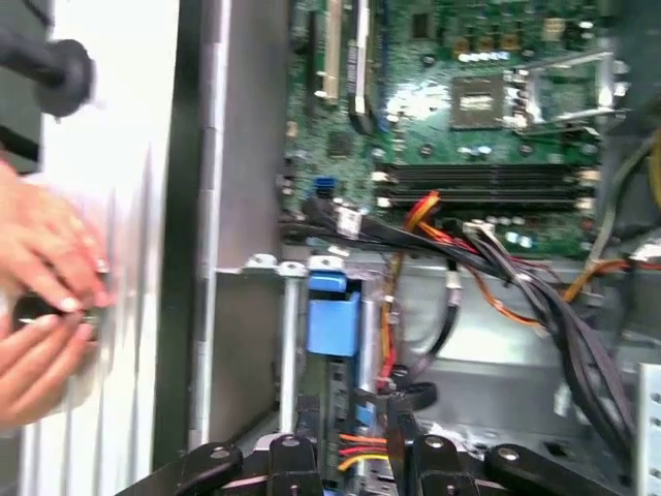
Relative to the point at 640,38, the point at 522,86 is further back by 0.052 meters.
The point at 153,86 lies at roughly 0.417 meters from the camera.
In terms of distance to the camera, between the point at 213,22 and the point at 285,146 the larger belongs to the point at 285,146.
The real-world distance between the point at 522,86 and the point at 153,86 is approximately 0.347 meters.
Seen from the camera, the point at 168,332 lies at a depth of 0.204 meters.
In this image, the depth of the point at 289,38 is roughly 0.358 meters.
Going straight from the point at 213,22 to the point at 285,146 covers 0.154 meters.
